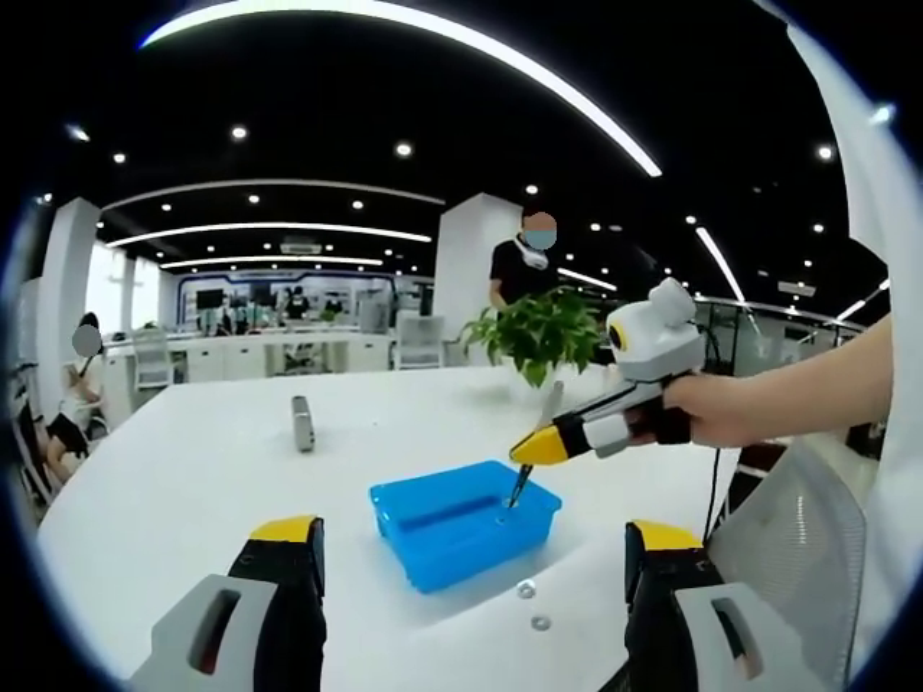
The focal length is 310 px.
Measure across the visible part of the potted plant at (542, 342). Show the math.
Actual size ≈ 31.5 cm
Endpoints: (490, 357), (598, 327)
Size in pixels = √((598 − 490)² + (357 − 327)²) = 112 px
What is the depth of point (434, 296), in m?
3.950
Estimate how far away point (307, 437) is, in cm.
43.9
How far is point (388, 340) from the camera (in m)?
2.794
